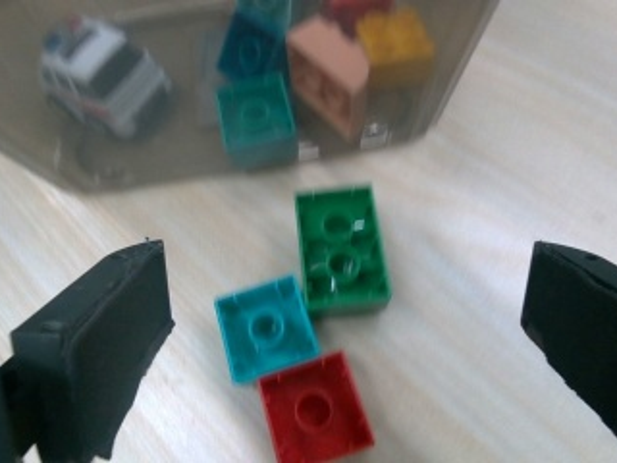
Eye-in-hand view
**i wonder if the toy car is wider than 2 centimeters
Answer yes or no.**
Yes

